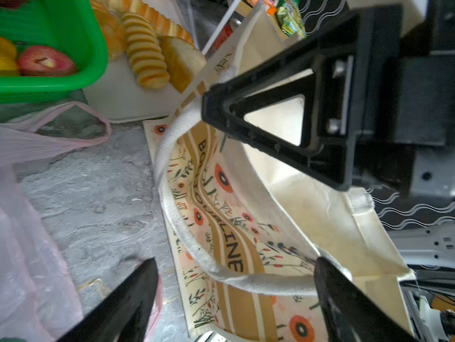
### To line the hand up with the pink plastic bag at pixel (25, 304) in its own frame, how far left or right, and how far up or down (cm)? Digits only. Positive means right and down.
-24.2, 14.9

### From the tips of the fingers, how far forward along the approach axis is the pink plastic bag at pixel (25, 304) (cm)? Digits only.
6.8

